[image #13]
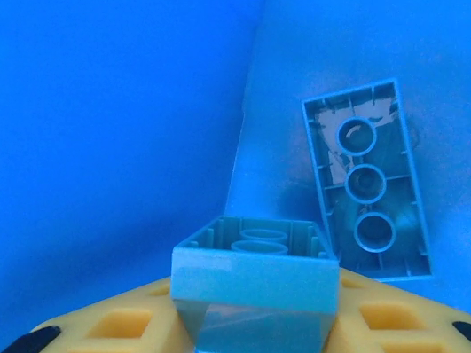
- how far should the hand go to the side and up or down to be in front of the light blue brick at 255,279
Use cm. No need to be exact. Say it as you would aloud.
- left: zero centimetres; up: two centimetres
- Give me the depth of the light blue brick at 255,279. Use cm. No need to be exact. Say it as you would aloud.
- six centimetres
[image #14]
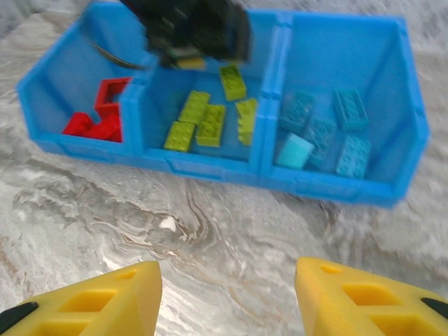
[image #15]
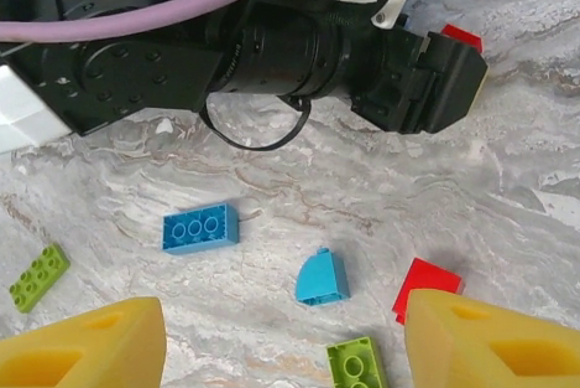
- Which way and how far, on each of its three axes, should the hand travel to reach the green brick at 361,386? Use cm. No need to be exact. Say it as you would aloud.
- right: five centimetres; down: twenty-one centimetres; forward: fourteen centimetres
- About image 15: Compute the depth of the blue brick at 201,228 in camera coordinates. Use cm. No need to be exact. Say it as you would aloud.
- forty-one centimetres
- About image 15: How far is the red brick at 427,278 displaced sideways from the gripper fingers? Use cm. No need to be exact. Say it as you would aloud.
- right: nine centimetres
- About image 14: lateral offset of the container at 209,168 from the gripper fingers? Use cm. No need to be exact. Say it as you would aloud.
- left: two centimetres
